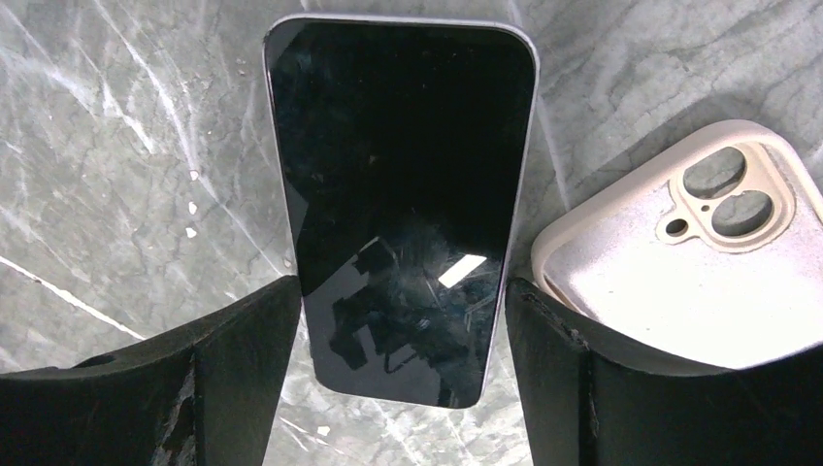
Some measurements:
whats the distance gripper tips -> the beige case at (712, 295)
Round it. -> 0.11 meters
